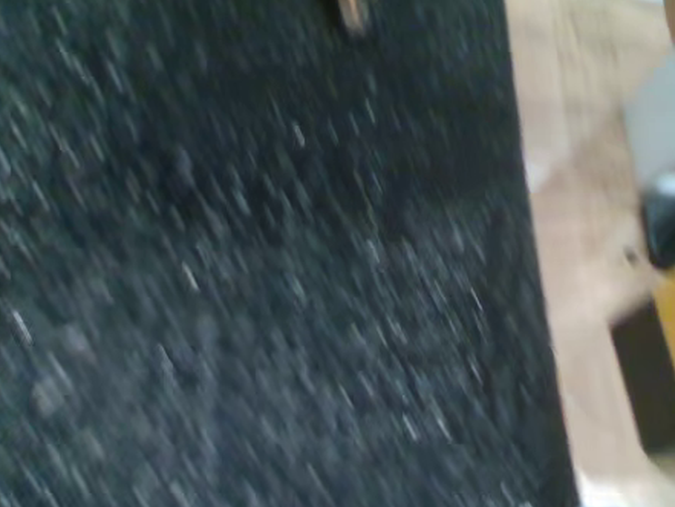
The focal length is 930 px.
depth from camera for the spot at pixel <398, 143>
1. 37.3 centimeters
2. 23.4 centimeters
1

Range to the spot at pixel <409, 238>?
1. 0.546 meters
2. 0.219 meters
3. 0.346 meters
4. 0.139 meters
3

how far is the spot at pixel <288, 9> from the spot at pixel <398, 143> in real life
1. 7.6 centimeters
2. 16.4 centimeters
1

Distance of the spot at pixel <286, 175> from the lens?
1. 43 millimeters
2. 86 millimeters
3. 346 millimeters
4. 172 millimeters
3

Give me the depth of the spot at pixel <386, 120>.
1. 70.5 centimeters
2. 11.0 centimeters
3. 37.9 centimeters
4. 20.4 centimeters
3

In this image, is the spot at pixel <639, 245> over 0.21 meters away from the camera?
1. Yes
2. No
1

